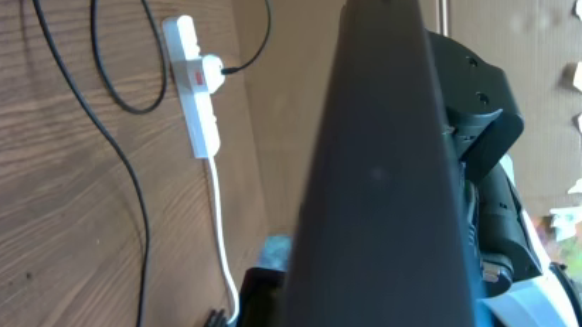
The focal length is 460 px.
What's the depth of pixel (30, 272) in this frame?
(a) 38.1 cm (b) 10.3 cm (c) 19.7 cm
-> (a)
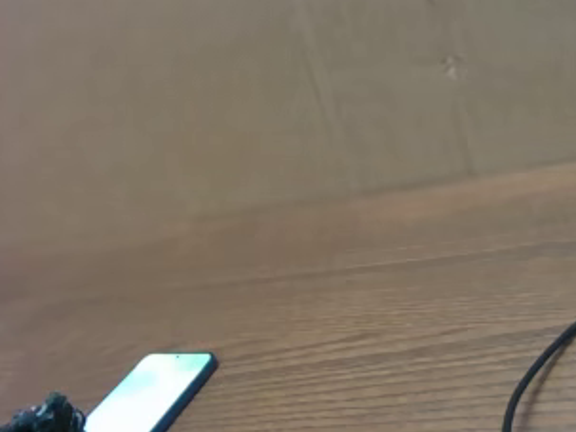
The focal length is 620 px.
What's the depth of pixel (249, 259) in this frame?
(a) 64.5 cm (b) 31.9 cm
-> (a)
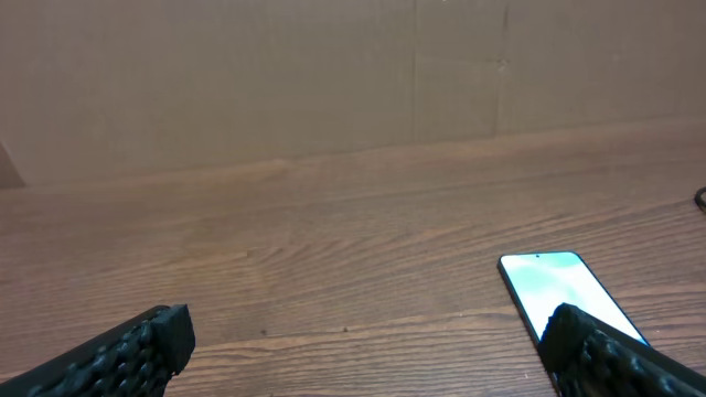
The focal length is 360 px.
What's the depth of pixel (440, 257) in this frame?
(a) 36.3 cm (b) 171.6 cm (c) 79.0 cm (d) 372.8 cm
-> (a)
